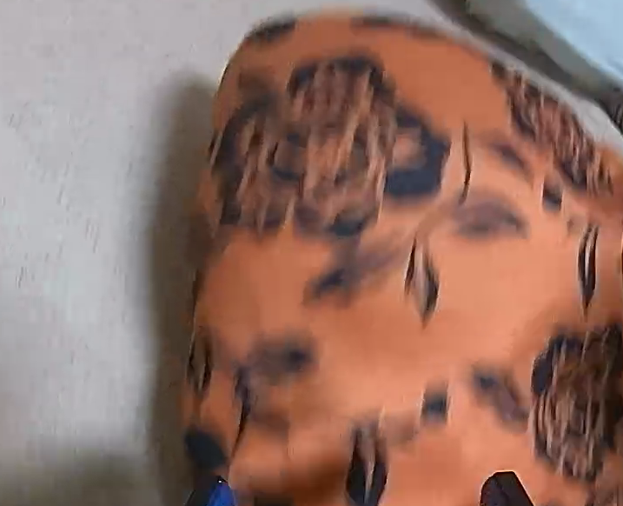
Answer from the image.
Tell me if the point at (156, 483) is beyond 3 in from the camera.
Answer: Yes
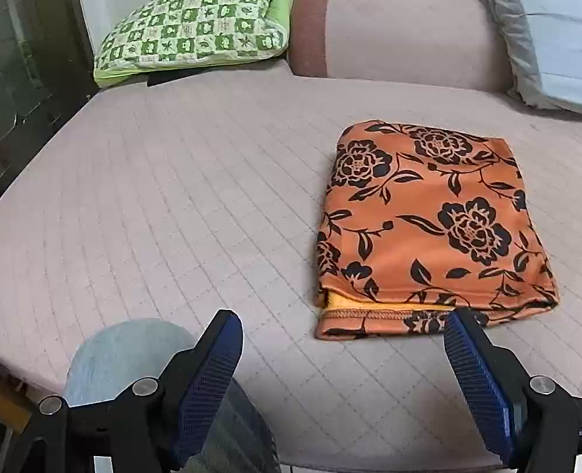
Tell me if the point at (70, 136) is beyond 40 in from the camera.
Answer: No
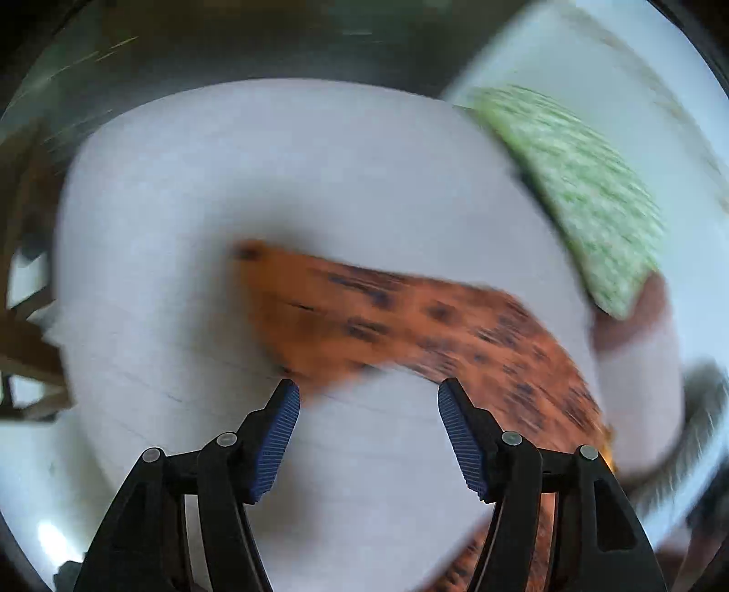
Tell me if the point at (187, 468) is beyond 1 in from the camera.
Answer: Yes
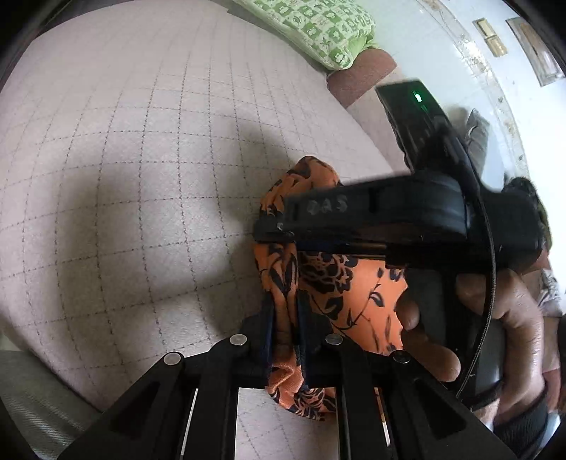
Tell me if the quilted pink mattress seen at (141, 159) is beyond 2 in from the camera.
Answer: Yes
